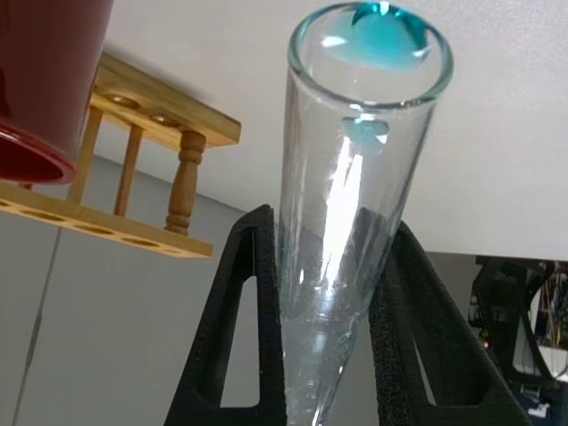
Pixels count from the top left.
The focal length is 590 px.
Camera distance of the surface at (x=503, y=90)?
=> 0.262 meters.
What's the length of the vector from the surface at (x=531, y=200) to the surface at (x=244, y=15)?
=> 0.273 meters.
Determine whether the surface at (x=199, y=170) or the surface at (x=513, y=295) is closer to the camera.
=> The surface at (x=199, y=170).
